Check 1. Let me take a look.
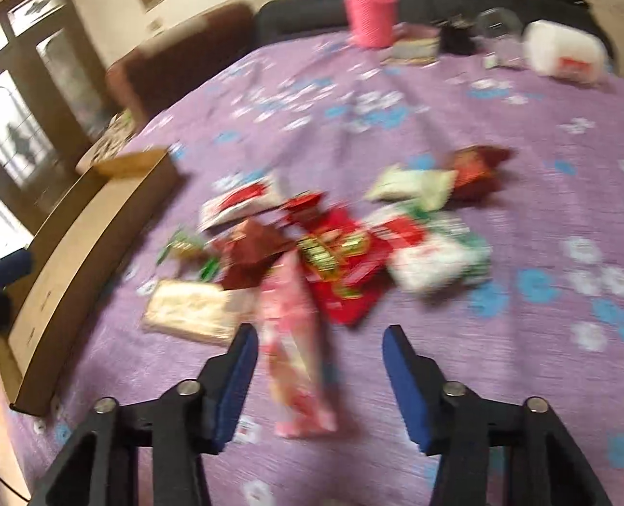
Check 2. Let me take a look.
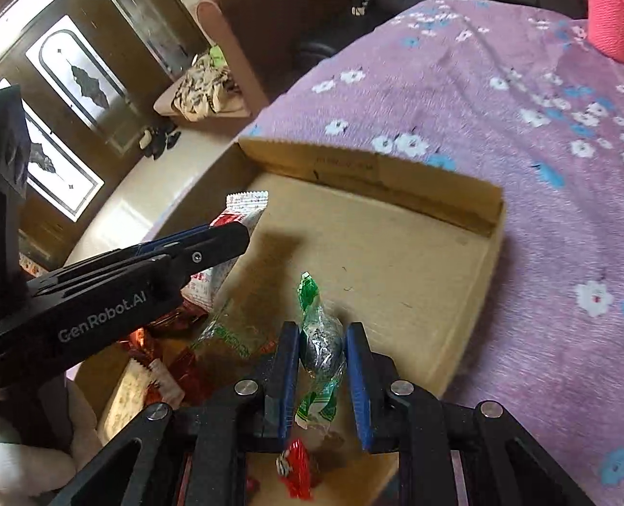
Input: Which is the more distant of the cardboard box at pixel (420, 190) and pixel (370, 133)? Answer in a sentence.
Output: The farther one is pixel (370, 133).
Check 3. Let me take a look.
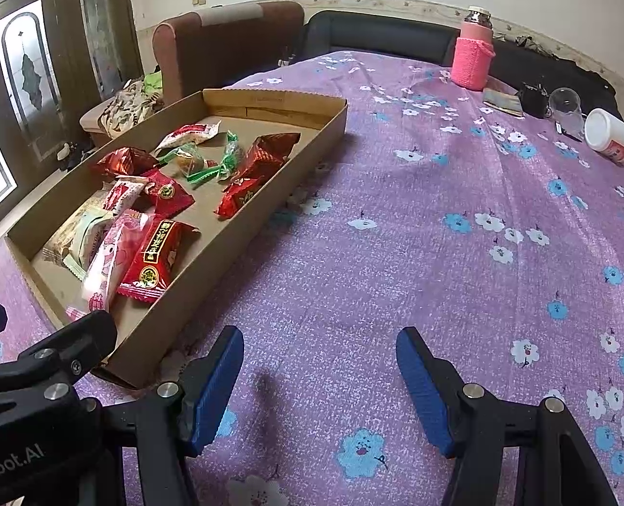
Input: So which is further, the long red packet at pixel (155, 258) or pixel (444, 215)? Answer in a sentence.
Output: My answer is pixel (444, 215).
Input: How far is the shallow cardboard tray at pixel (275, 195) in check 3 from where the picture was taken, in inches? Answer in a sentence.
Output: The shallow cardboard tray at pixel (275, 195) in check 3 sits about 7.8 inches away.
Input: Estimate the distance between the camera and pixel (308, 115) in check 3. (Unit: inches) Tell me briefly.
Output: Maybe 11.9 inches.
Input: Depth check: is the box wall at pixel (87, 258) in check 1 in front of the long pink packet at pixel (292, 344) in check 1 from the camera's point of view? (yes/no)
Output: No
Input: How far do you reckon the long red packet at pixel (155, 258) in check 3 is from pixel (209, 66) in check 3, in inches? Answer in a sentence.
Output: It's about 55.3 inches.
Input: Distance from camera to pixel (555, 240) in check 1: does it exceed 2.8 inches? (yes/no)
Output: Yes
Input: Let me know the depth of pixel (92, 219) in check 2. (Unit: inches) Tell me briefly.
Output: 94.1 inches.
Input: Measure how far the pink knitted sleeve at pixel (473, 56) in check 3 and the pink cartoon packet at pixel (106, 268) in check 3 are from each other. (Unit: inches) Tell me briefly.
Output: Looks like 25.7 inches.
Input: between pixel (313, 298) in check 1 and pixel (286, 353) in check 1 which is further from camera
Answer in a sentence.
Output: That's pixel (313, 298) in check 1.
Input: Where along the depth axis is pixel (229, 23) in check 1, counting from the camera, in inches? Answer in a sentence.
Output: It's 51.0 inches away.
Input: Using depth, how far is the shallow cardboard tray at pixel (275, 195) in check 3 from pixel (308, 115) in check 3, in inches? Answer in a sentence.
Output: I'd say 6.1 inches.
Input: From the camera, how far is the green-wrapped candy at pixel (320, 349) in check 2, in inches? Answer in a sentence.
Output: It's 4.3 inches away.
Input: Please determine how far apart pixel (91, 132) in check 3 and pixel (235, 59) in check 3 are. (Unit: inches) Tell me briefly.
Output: Around 63.1 inches, point to point.
